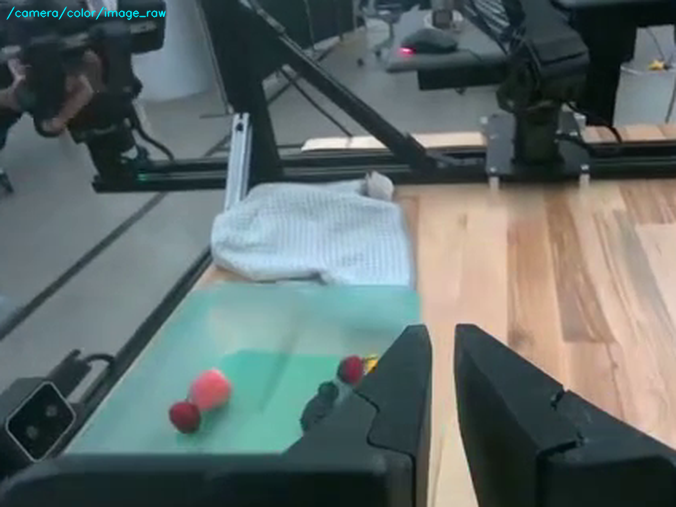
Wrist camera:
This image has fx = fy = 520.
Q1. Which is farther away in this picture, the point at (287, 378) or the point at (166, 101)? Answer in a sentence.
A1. I'd go with the point at (166, 101).

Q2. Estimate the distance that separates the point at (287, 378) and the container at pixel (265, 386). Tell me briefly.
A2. Best guess: 2 cm.

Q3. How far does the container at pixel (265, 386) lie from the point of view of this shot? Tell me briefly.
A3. Somewhere near 42 cm.

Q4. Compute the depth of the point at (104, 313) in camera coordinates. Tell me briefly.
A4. 206 cm from the camera.

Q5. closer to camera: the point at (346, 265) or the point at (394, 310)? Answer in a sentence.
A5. The point at (394, 310) is closest.

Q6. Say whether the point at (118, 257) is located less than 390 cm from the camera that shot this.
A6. yep

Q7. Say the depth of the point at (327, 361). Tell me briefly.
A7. Approximately 43 cm.

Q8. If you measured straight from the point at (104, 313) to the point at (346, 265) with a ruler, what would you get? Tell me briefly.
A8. ~180 cm

